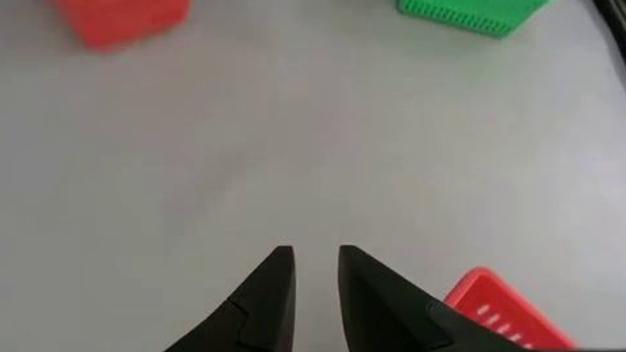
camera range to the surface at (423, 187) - 349 millimetres
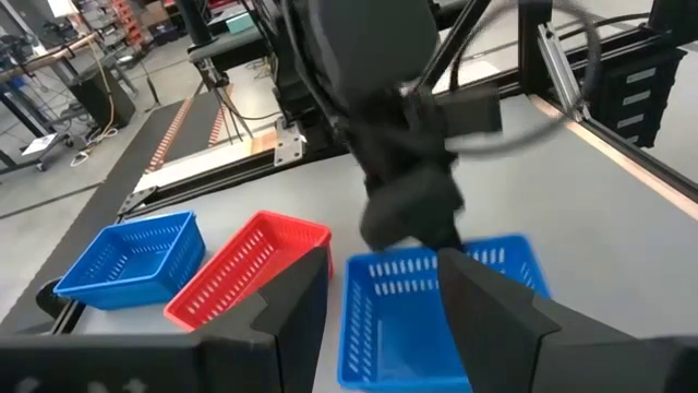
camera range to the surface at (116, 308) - 455 millimetres
